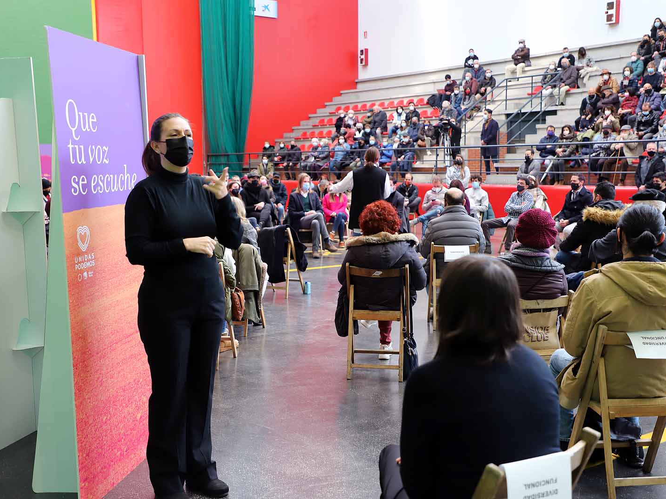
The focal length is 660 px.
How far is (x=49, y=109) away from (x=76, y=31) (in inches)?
103

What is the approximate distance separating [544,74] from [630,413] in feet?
47.0

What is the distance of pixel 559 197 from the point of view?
449 inches

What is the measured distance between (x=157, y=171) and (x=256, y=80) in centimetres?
1812

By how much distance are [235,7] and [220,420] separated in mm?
16209

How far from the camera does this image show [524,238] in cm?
357

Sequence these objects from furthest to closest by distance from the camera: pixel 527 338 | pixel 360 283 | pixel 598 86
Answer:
pixel 598 86, pixel 360 283, pixel 527 338

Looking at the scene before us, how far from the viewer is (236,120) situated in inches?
735

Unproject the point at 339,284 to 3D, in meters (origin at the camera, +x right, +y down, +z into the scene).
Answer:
(0.07, 0.39, 7.42)

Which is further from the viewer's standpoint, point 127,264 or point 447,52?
point 447,52

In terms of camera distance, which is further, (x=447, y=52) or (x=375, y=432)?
(x=447, y=52)

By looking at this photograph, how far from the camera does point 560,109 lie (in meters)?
14.6

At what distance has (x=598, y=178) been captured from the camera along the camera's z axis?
11.4 m

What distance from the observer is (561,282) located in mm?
3603

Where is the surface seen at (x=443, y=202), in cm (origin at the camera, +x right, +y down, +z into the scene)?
(160, -69, 962)

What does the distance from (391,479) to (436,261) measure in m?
3.73

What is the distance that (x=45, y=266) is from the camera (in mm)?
3321

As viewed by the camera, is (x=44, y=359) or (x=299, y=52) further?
(x=299, y=52)

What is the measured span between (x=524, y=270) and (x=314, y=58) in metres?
18.9

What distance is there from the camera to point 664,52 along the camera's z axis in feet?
44.3

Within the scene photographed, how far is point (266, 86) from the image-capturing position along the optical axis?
20.3 meters

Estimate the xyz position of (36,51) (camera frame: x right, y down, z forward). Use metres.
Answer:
(-3.67, -2.45, 8.21)

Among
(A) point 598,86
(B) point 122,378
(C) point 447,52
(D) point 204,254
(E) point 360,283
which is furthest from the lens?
(C) point 447,52
